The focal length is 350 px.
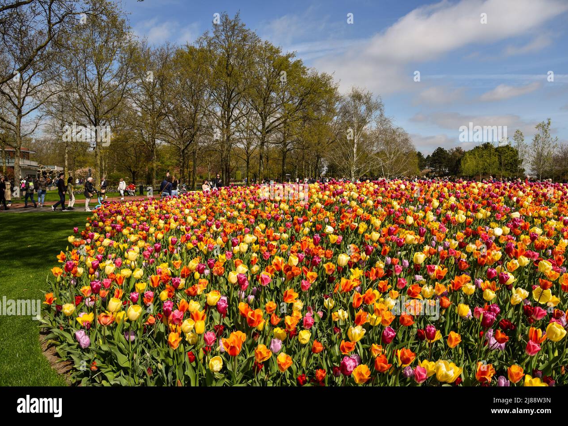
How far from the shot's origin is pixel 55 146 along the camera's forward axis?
167ft

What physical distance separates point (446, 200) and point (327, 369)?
16.8ft

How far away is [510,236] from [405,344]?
2.20 meters

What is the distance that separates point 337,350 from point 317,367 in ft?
0.72

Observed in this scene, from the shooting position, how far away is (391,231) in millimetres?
3740

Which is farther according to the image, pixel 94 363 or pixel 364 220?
pixel 364 220

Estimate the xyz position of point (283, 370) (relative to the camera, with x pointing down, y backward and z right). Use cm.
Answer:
(81, -179, 0)

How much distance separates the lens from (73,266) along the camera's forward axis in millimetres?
3322

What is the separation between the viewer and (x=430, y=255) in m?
3.39

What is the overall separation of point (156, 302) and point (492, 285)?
2696 mm

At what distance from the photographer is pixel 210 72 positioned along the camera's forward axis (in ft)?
87.5

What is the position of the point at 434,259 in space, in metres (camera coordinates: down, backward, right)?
(0.46, -3.45, 1.50)

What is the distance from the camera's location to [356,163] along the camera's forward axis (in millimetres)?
35656

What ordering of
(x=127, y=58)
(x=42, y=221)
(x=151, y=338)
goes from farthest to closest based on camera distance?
1. (x=127, y=58)
2. (x=42, y=221)
3. (x=151, y=338)

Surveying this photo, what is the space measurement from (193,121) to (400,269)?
91.8ft

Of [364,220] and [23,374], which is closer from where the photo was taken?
[23,374]

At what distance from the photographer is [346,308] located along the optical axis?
8.78 ft

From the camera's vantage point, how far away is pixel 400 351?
5.73ft

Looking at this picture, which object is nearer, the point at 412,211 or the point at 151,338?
the point at 151,338

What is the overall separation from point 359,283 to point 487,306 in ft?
2.67

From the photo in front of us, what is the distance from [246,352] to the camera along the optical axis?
7.29 feet

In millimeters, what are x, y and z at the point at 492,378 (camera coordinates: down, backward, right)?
(1055, -2207, 1335)

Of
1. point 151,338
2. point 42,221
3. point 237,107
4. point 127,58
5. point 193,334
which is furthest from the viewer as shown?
point 237,107
